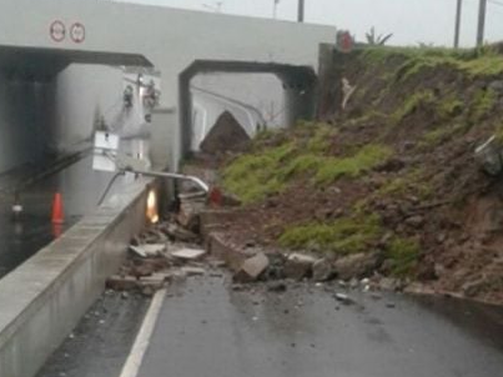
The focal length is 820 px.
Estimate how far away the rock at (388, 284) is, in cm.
1133.6
